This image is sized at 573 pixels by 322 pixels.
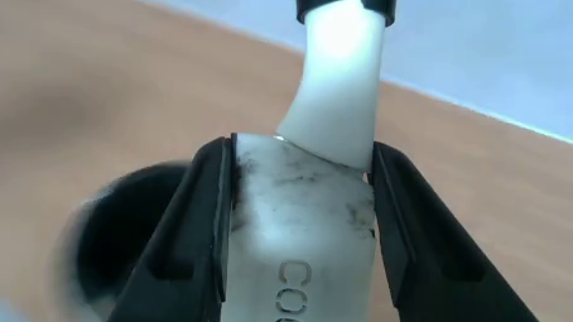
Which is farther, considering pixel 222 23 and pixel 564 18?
pixel 222 23

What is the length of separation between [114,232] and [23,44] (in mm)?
709

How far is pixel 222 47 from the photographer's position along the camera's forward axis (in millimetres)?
800

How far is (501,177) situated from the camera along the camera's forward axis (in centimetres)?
60.2

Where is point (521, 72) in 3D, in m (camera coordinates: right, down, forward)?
(0.329, -0.124, 0.589)

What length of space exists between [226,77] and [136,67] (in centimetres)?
17.2

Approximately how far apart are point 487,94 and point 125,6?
29.66 inches

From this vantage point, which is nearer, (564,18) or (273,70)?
(564,18)

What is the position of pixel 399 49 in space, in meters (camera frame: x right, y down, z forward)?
(0.177, -0.175, 0.659)

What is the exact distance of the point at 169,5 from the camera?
34.15 inches

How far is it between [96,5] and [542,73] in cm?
87.3

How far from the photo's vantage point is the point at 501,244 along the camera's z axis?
527 millimetres

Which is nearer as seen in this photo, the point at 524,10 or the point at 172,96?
the point at 524,10

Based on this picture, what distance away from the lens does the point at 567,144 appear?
0.642 meters

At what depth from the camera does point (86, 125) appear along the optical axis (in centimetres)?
64.9

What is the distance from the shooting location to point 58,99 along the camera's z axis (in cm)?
69.1

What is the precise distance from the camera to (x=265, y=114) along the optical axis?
66.9 cm

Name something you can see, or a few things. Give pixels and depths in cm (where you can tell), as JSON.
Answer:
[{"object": "holder", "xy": [115, 254], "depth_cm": 28.7}, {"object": "knife", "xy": [303, 274]}]
